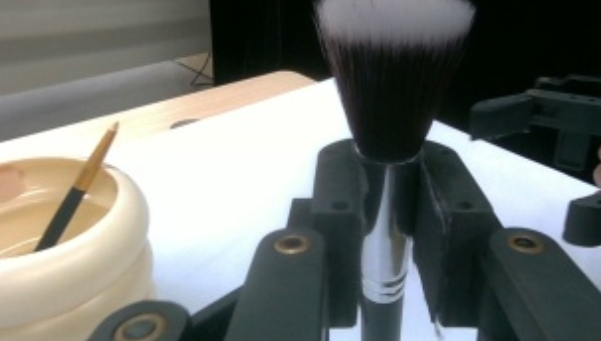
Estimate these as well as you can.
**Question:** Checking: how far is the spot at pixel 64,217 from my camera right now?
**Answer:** approximately 23.8cm

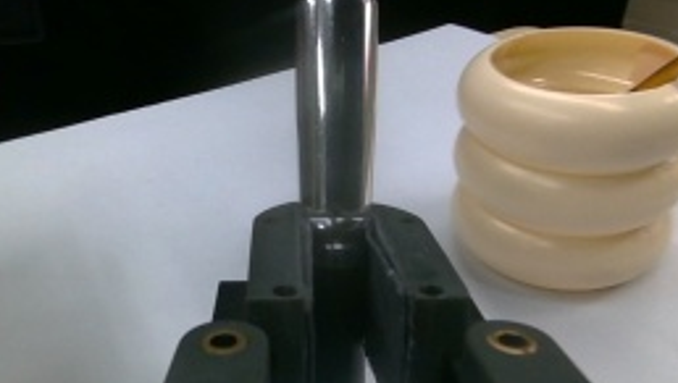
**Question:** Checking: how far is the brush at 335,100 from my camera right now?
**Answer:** approximately 8.2cm

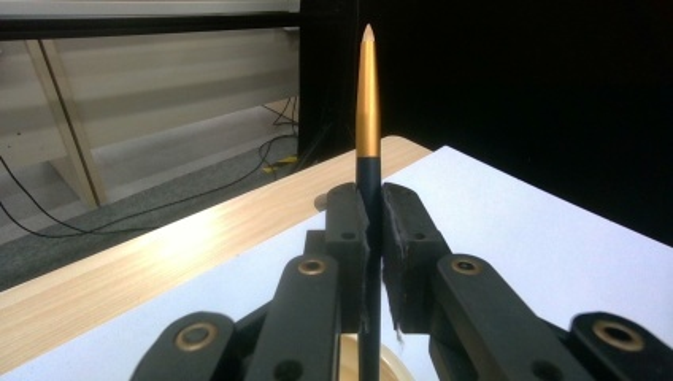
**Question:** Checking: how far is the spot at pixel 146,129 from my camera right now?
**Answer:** approximately 132.2cm

